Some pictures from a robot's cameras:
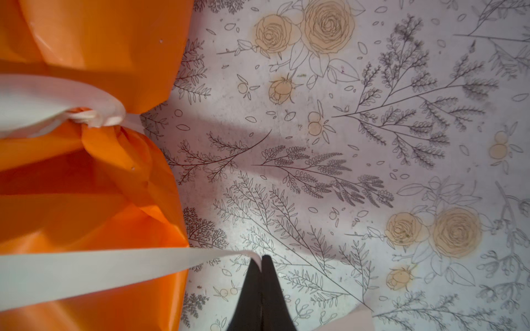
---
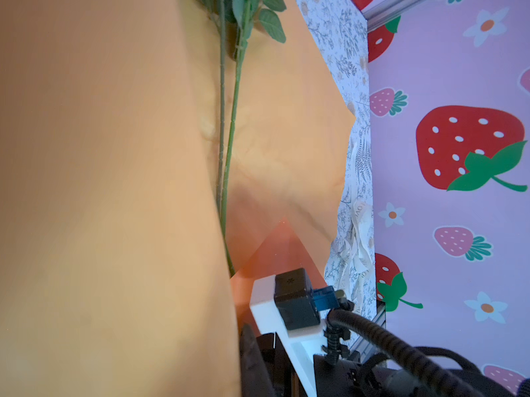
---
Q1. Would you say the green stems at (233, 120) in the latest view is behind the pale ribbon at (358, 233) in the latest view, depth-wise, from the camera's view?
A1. No.

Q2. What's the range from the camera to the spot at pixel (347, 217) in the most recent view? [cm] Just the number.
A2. 48.9

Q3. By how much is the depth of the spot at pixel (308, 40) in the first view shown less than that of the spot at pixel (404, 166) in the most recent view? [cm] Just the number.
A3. 47.5

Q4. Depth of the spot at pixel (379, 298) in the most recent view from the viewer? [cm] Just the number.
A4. 67.2

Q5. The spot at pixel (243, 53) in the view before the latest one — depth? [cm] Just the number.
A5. 14.4

